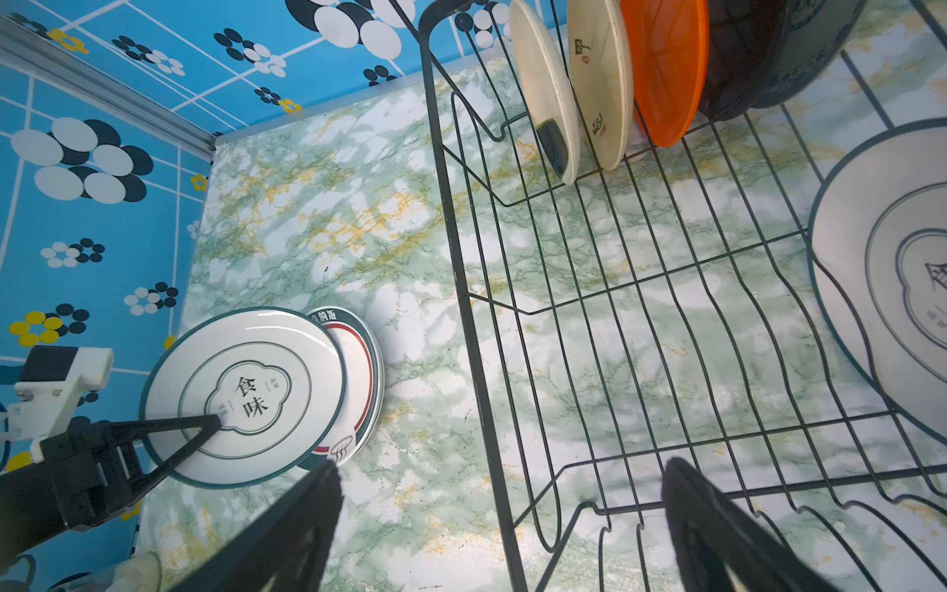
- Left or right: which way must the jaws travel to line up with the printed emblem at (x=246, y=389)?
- Left.
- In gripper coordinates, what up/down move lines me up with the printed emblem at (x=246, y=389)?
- 17.9 centimetres down.
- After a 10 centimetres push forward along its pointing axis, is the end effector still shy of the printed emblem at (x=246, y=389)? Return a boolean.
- True
